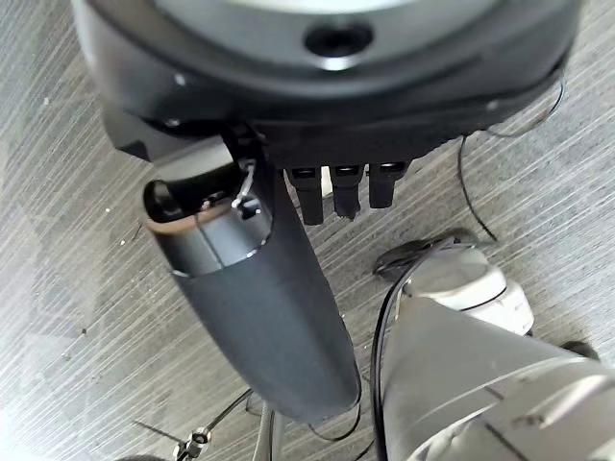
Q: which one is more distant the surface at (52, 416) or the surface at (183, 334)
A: surface at (52, 416)
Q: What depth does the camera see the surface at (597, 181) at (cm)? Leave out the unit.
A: 48.5
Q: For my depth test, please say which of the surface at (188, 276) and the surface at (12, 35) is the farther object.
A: surface at (12, 35)
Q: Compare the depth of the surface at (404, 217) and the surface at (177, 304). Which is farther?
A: surface at (177, 304)
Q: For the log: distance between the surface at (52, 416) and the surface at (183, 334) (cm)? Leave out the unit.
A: 65.7
